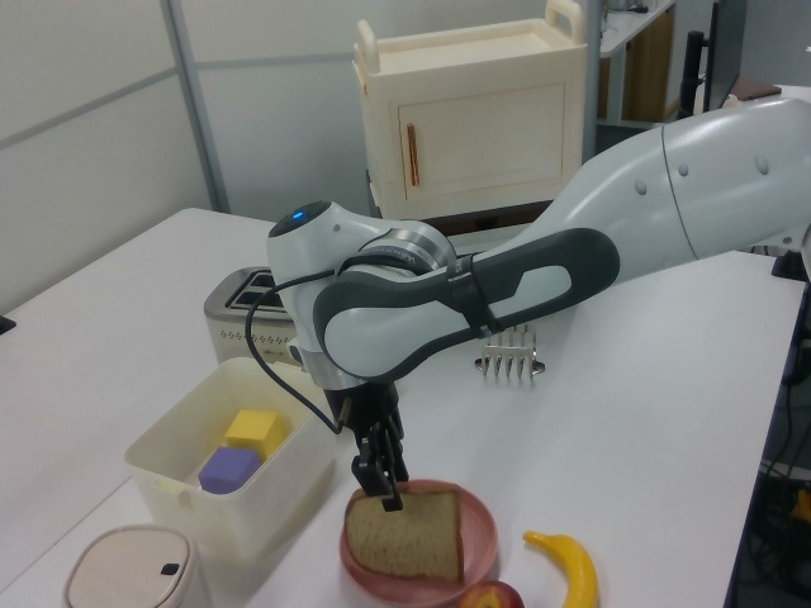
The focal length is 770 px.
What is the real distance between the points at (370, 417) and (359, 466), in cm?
5.2
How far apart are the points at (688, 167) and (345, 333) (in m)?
0.288
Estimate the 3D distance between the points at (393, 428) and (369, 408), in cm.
7.6
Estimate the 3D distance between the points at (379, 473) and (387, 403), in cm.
7.2
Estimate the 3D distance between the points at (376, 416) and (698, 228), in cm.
37.9
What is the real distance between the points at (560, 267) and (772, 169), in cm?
15.9
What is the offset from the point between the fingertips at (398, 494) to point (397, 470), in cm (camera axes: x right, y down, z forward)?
-0.2, -2.5, 1.1
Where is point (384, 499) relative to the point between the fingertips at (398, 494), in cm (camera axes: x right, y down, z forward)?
-1.5, -0.4, -4.0
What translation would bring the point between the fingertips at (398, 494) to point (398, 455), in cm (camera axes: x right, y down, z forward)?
0.0, -4.5, 0.2
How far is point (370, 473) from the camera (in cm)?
79.3
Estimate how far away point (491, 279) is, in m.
0.589
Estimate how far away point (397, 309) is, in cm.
61.2
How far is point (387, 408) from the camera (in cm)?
80.5
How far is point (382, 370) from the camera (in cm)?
63.7
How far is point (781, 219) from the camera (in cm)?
55.5
